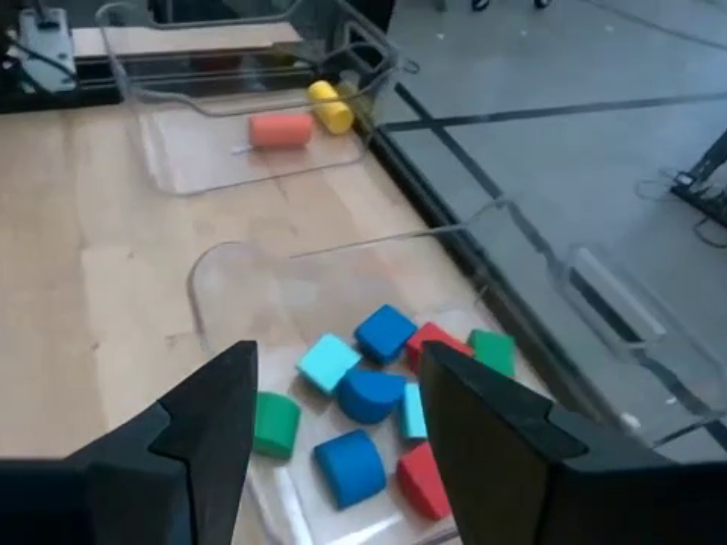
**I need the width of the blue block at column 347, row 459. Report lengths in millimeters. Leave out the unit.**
32

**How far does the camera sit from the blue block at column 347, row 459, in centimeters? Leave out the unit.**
28.2

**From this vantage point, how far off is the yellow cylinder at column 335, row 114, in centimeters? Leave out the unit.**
51.9

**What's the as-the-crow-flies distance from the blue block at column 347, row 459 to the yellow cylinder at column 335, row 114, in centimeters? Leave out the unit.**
36.5

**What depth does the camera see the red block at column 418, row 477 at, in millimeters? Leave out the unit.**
278

